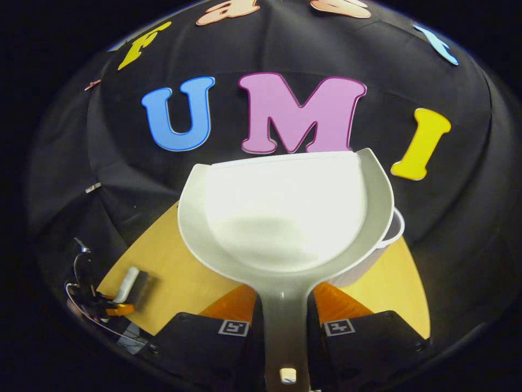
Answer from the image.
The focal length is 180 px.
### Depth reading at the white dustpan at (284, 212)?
164 millimetres.

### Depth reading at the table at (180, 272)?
321 millimetres.

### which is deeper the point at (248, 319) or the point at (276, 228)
The point at (276, 228).

